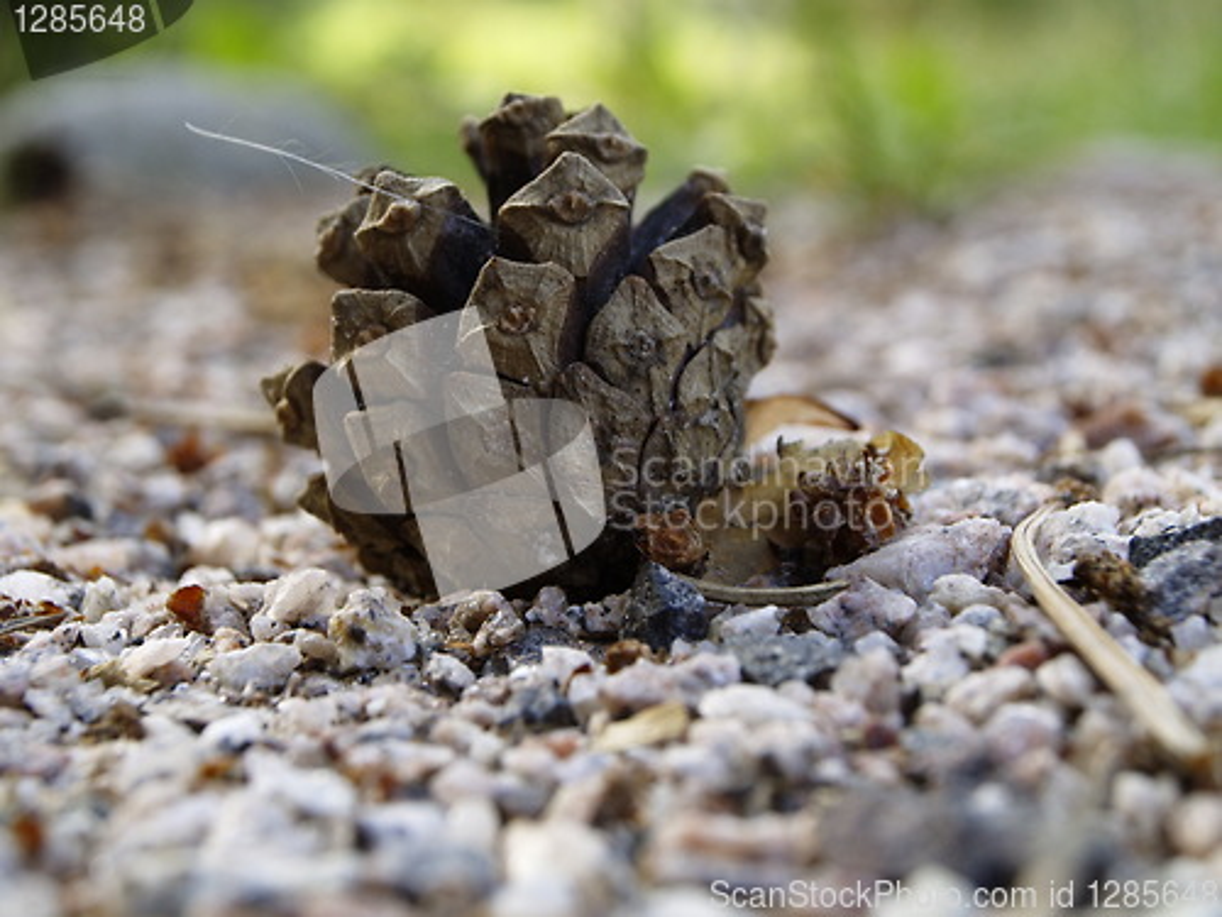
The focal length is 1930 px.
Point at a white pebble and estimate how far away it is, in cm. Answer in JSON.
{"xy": [932, 556], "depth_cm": 15.9}
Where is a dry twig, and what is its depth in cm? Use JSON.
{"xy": [1113, 659], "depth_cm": 13.7}
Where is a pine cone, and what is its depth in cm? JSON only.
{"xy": [558, 311], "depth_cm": 15.8}
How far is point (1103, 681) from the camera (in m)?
0.136
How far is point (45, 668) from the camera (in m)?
0.151
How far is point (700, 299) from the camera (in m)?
0.165
